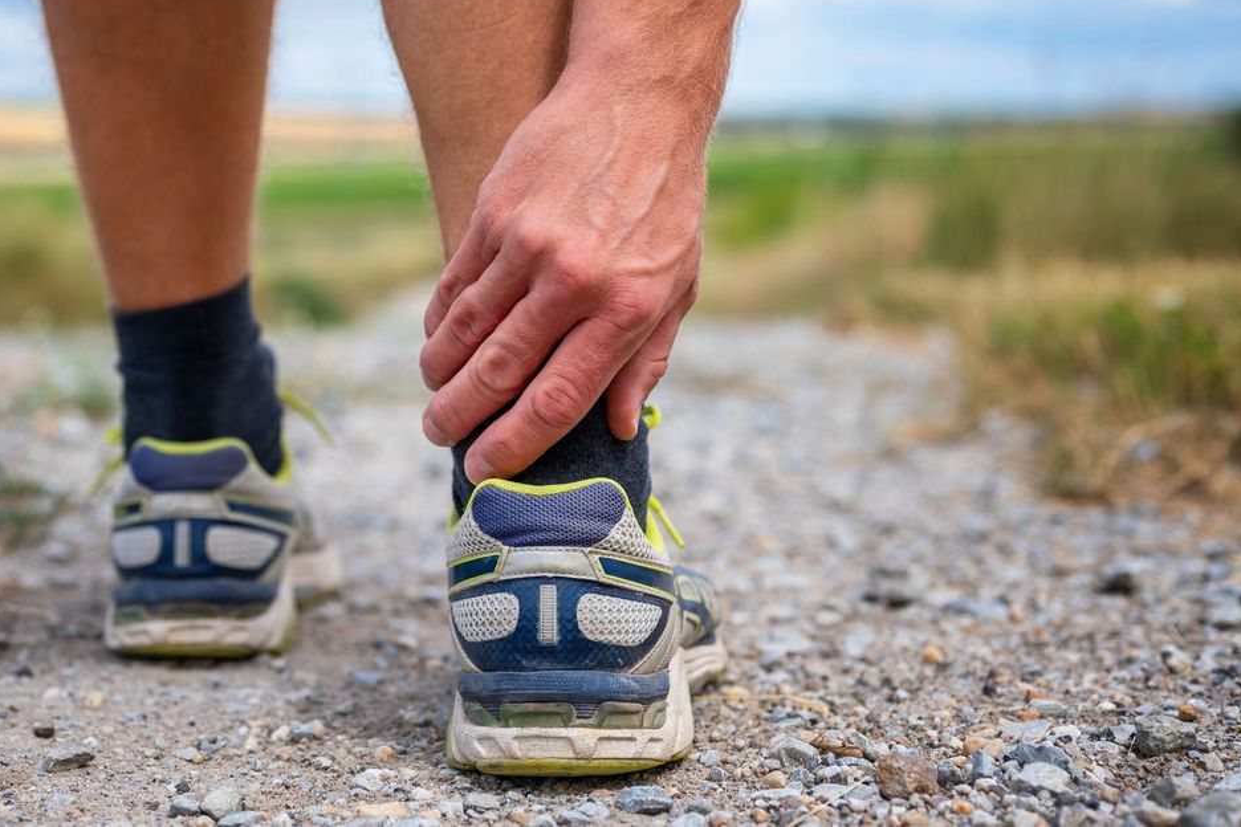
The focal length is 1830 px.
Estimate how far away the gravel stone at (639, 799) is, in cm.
61.4
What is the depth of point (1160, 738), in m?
0.635
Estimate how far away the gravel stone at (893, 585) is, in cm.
87.1
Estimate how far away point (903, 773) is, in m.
0.619
